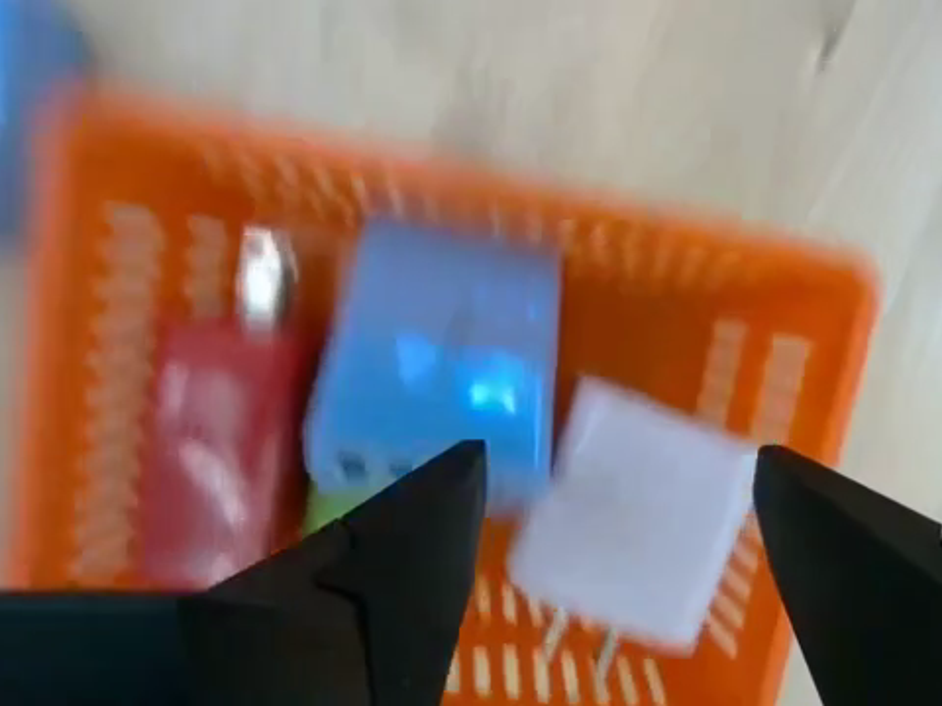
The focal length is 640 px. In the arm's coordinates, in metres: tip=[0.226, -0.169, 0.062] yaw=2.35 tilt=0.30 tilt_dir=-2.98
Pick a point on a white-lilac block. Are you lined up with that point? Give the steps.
White-lilac block: at (627, 514)
Spot straight below the gripper: (605, 457)
Offset right in the picture ≈ 0.004 m
Offset up in the picture ≈ -0.011 m
Picture right, in the arm's axes = (cos(yaw), sin(yaw)) = (cos(2.35), sin(2.35)) = (-0.703, 0.711)
Picture up, in the arm's axes = (-sin(yaw), cos(yaw)) = (-0.711, -0.703)
Move = offset right × picture right + offset up × picture up = 0.004 × (-0.703, 0.711) + (-0.011) × (-0.711, -0.703) = (0.005, 0.011) m
New position = tip + move = (0.226, -0.169) + (0.005, 0.011) = (0.231, -0.158) m
Length of the move = √(0.005² + 0.011²) = 0.012 m
Lined up (within 0.02 m)? 0.012 < 0.02, so yes
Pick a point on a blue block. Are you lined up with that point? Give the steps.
Blue block: at (440, 373)
Spot straight below the gripper: (605, 457)
Offset right in the picture ≈ -0.030 m
Offset up in the picture ≈ 0.015 m
Picture right, in the arm's axes = (cos(yaw), sin(yaw)) = (cos(2.35), sin(2.35)) = (-0.703, 0.711)
Picture up, in the arm's axes = (-sin(yaw), cos(yaw)) = (-0.711, -0.703)
Move = offset right × picture right + offset up × picture up = -0.030 × (-0.703, 0.711) + 0.015 × (-0.711, -0.703) = (0.010, -0.032) m
New position = tip + move = (0.226, -0.169) + (0.010, -0.032) = (0.236, -0.201) m
Length of the move = √(0.010² + (-0.032)²) = 0.034 m
Lined up (within 0.02 m)? 0.034 ≥ 0.02, so no
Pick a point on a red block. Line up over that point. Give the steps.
Red block: at (216, 442)
Spot straight below the gripper: (605, 457)
Offset right in the picture ≈ -0.072 m
Offset up in the picture ≈ 0.002 m
Picture right, in the arm's axes = (cos(yaw), sin(yaw)) = (cos(2.35), sin(2.35)) = (-0.703, 0.711)
Picture up, in the arm's axes = (-sin(yaw), cos(yaw)) = (-0.711, -0.703)
Move = offset right × picture right + offset up × picture up = -0.072 × (-0.703, 0.711) + 0.002 × (-0.711, -0.703) = (0.049, -0.053) m
New position = tip + move = (0.226, -0.169) + (0.049, -0.053) = (0.275, -0.222) m
Length of the move = √(0.049² + (-0.053)²) = 0.072 m
Lined up before the move (within 0.02 m)? 0.072 ≥ 0.02, so no
